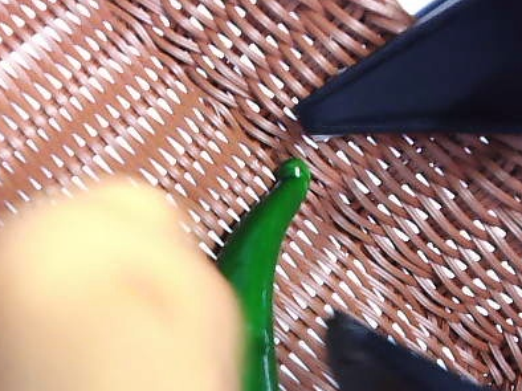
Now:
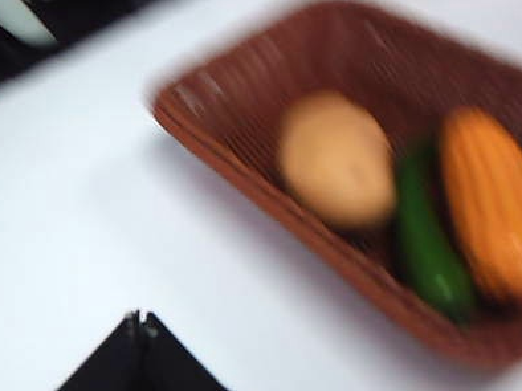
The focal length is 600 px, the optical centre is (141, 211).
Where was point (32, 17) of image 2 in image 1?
out of view
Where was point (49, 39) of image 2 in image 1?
out of view
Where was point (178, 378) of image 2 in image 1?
on the gripper
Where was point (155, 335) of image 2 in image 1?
on the gripper
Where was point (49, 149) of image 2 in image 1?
out of view
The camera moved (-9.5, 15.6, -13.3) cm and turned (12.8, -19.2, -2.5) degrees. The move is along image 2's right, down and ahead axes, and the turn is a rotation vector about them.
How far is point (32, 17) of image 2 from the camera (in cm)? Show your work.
Same point in image 1: out of view, so can't triangulate
Depth ≈ 56.5 cm
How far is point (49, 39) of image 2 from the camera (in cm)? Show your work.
Same point in image 1: out of view, so can't triangulate
Depth ≈ 59.9 cm
